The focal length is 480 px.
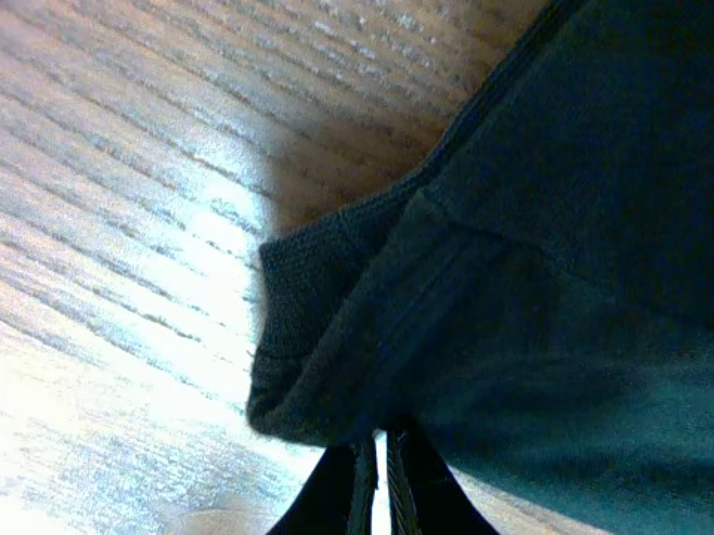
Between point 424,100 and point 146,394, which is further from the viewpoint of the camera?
point 146,394

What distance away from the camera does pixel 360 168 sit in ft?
0.260

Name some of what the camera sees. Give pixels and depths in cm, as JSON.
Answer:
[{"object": "dark cloth", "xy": [571, 297], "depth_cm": 8.3}]

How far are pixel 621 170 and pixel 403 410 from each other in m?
0.057

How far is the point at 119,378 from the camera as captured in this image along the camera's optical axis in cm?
9.8

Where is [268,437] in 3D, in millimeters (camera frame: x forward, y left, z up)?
(101, 18, -35)

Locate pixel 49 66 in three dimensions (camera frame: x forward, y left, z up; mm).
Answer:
(78, 48, 32)

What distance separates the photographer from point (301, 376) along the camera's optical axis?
9.1cm

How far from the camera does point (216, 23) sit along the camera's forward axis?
0.073 meters

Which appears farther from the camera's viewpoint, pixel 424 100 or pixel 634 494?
pixel 634 494

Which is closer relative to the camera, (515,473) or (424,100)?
(424,100)

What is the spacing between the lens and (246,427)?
0.100 m

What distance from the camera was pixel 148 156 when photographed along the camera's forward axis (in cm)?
8.2

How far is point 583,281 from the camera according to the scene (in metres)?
0.082

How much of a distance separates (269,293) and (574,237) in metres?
0.054

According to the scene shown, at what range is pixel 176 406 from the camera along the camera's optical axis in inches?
3.94

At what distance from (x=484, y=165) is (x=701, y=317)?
0.048 metres

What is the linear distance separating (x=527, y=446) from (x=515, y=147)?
60mm
